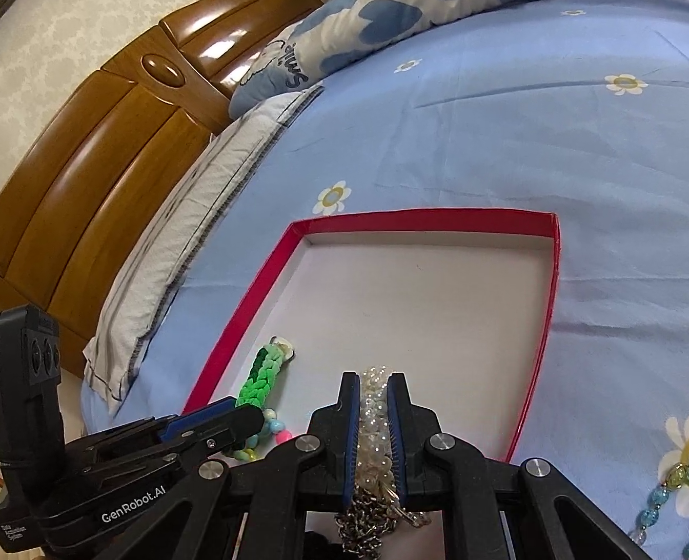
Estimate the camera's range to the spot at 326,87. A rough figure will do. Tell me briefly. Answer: Estimated at 24 inches.
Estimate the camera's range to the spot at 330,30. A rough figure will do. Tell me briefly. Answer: Estimated at 23 inches.
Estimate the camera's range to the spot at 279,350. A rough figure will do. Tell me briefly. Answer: Estimated at 8 inches.
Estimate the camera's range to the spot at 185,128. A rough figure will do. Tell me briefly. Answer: Estimated at 32 inches.
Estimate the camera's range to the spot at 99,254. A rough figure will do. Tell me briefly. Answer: Estimated at 26 inches.
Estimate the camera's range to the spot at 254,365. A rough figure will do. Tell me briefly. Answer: Estimated at 8 inches.
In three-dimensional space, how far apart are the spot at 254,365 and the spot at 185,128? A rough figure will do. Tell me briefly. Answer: About 36 inches.
